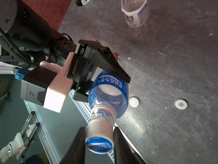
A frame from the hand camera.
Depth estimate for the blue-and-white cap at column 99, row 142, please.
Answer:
79 mm
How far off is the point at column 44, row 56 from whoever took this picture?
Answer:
175 mm
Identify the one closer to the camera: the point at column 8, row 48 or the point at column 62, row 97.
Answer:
The point at column 62, row 97
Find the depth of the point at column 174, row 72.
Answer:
344 mm
